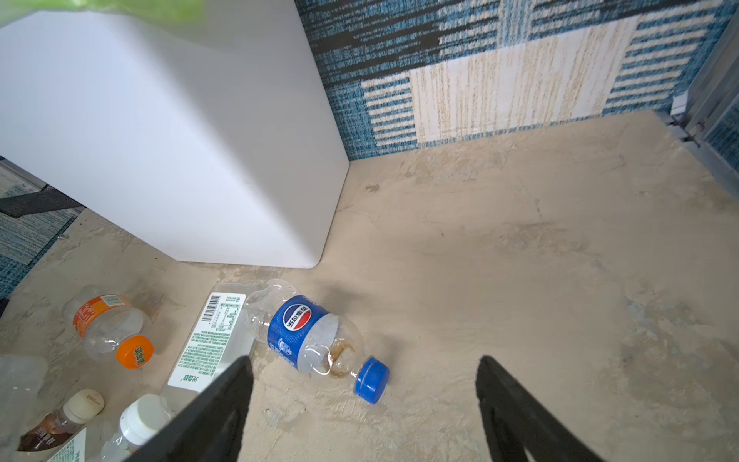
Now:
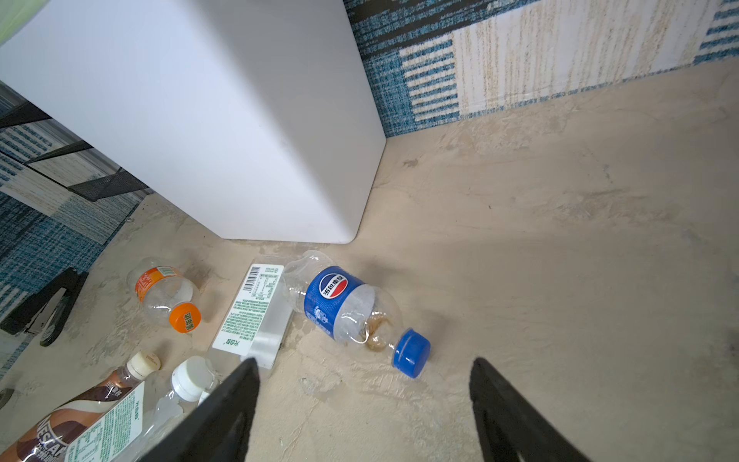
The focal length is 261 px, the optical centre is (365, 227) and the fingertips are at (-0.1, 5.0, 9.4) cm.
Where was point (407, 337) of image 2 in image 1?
[368, 365]
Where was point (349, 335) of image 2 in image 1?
[312, 367]
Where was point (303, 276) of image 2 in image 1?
[267, 306]
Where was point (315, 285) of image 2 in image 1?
[279, 316]
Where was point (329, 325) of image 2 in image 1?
[293, 357]
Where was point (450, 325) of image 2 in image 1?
[408, 348]
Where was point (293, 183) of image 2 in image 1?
[254, 214]
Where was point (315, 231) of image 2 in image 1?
[278, 256]
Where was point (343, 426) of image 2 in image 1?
[307, 455]
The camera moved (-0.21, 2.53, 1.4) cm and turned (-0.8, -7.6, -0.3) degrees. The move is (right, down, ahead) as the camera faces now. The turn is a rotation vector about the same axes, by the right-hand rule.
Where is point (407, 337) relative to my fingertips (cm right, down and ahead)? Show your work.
Same point in image 1: (368, 365)
Lens distortion: small, but non-square pixels can throw off triangulation
Estimated depth ≈ 20.4 cm
Right of the camera ≈ 3.3 cm
Down from the camera ≈ 8.0 cm
Offset = (right, down, depth) − fingertips = (3.3, 8.0, 20.4) − (-0.1, 5.0, 9.4) = (3.4, 3.0, 11.0) cm
Is that point where the fingertips would close? no
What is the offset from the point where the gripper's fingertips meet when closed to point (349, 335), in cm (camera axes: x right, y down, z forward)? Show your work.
Same point in image 1: (312, 367)
Lens distortion: small, but non-square pixels can throw off triangulation
Estimated depth ≈ 22.0 cm
Right of the camera ≈ -1.4 cm
Down from the camera ≈ 8.5 cm
Offset = (right, down, depth) − fingertips = (-1.4, 8.5, 22.0) − (-0.1, 5.0, 9.4) = (-1.3, 3.5, 12.6) cm
Is that point where the fingertips would close? no
